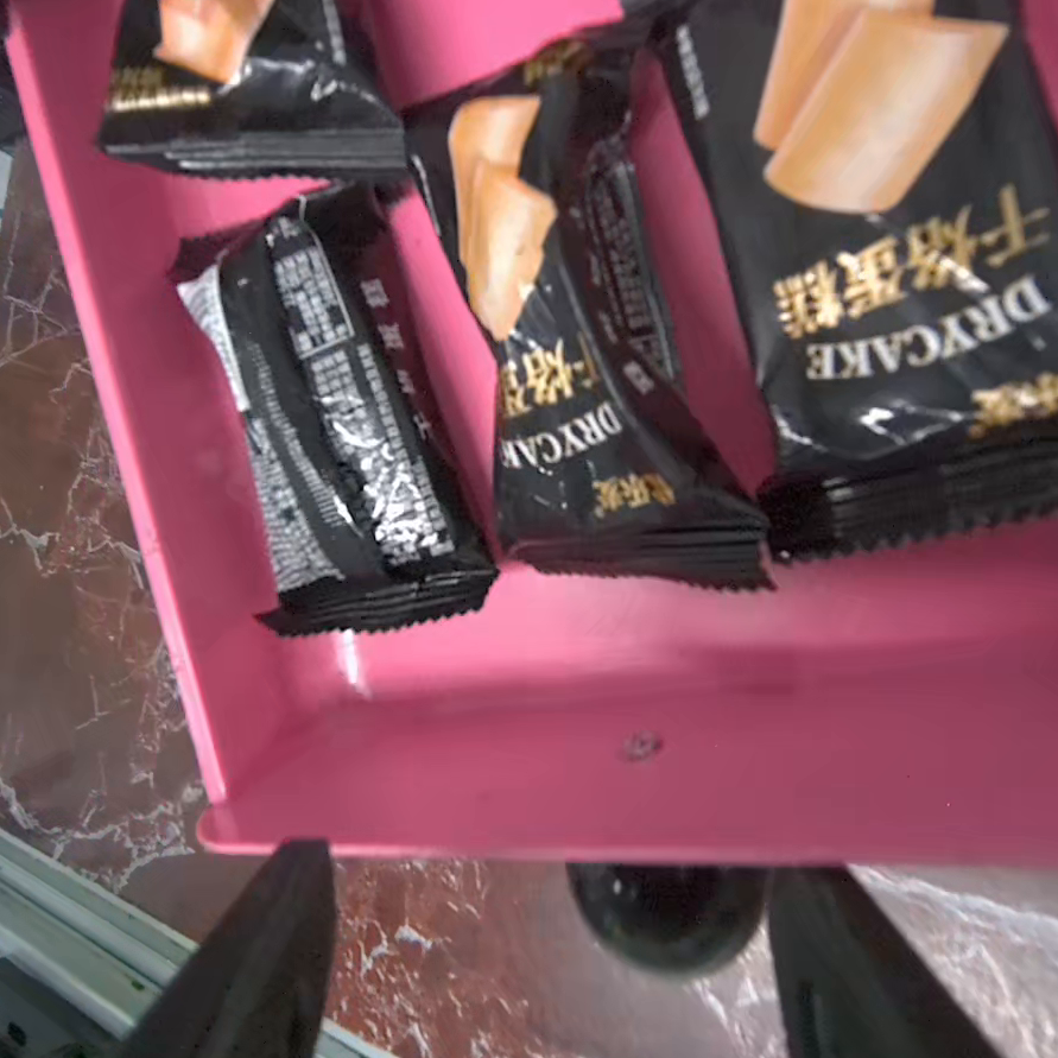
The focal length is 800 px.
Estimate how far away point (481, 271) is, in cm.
12.5
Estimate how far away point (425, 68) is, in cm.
14.9
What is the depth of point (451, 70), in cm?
14.7
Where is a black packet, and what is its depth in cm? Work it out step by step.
Position in the image: (292, 290)
Opposite edges: (280, 209), (386, 628)
Size in the image = √((386 − 280)² + (628 − 209)²) = 432 px
Actual size ≈ 7.6 cm
Distance = focal length × actual size ÷ size in the image = 800 × 7.6 ÷ 432 = 14.1 cm
